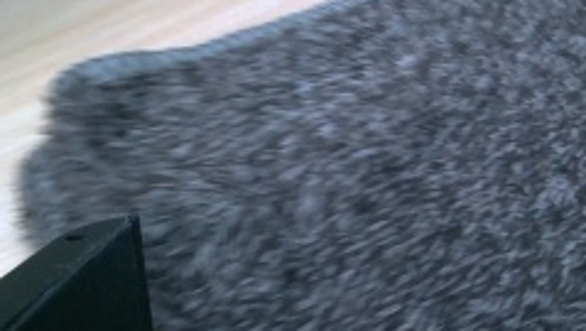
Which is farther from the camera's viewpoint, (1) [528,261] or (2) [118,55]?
(2) [118,55]

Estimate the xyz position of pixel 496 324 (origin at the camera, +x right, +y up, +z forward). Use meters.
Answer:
(0.046, -0.036, 0.113)

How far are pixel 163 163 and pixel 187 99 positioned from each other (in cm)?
1.9

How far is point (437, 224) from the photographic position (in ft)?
0.413

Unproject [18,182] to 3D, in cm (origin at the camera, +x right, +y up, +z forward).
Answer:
(-6.8, -0.5, 14.3)

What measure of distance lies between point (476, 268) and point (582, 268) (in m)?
0.024

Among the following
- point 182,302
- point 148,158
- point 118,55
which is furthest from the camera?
point 118,55

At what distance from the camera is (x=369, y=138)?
0.444ft

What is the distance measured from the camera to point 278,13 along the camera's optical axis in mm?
168

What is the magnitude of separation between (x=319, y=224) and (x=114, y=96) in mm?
64

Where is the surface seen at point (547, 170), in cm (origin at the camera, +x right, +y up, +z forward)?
(6.6, -0.1, 13.2)

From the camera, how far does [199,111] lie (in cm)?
14.2

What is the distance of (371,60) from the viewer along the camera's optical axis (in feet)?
0.484

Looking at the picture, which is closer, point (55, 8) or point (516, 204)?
point (516, 204)

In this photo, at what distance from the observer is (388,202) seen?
0.129 metres

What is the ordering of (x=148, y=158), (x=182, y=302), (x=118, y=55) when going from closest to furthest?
(x=182, y=302) < (x=148, y=158) < (x=118, y=55)

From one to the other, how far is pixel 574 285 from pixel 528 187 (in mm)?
27

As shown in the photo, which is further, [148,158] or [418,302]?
[148,158]

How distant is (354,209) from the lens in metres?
0.128

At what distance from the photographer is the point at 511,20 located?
0.156 m

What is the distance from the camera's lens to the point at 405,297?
0.387 ft

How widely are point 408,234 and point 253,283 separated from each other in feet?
0.125

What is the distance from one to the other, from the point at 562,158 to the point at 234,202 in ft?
0.281
